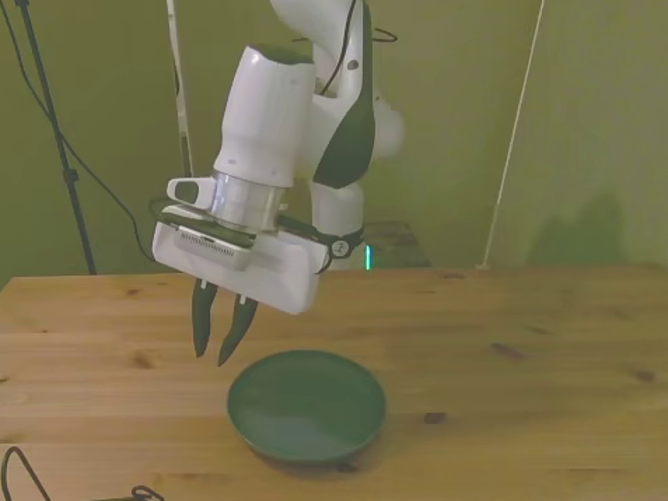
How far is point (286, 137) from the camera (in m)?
0.527
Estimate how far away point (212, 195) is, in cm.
55.9
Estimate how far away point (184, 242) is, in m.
0.613
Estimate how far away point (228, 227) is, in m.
0.571
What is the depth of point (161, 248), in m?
0.627
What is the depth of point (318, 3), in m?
0.663
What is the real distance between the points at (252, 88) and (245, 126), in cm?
3.4
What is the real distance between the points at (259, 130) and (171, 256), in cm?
18.2
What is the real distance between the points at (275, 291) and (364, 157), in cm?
18.6
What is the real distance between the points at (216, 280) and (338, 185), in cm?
18.1
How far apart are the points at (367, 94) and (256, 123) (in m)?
0.185
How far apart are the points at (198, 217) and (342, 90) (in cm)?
24.3
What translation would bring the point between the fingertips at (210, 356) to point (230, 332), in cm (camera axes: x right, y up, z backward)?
2.5, 3.0, 3.2
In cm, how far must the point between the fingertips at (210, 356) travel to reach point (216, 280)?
10.1
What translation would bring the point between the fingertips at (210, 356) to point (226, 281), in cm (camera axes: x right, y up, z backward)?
2.1, 8.6, 5.3
